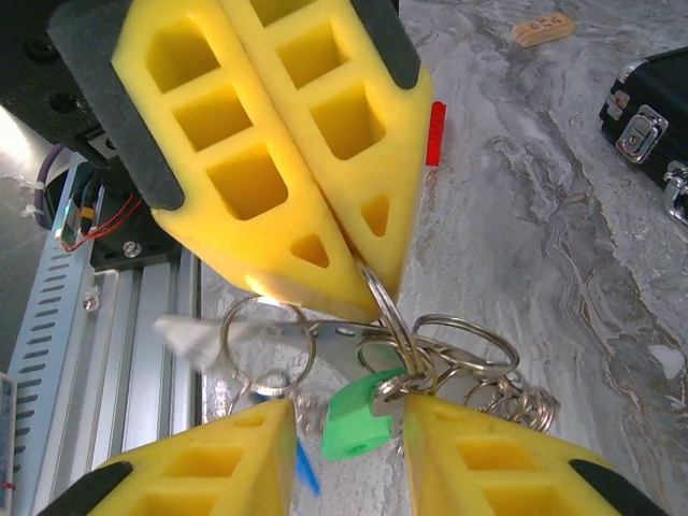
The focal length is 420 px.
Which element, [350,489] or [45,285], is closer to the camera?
[350,489]

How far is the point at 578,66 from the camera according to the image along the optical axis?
0.440 metres

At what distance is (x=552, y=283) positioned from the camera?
295 millimetres

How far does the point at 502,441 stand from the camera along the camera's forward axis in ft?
0.232

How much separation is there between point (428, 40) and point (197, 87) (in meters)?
0.500

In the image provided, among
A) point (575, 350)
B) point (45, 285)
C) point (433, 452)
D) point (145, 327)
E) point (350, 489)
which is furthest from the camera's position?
point (45, 285)

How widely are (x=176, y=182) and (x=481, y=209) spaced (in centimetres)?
30.6

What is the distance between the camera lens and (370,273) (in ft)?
0.223

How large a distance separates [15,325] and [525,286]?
1.235ft

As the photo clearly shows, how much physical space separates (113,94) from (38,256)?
1.179 ft

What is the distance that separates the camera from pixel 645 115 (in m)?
0.313

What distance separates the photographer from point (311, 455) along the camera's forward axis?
0.244 meters

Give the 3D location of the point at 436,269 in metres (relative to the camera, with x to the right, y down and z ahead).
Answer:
(0.067, 0.008, 0.310)

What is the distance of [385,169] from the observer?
0.225 ft

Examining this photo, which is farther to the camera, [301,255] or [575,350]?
[575,350]

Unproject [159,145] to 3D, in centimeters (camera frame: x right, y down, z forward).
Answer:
(-2.9, -1.8, 6.6)

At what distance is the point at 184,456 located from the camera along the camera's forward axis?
0.229 ft

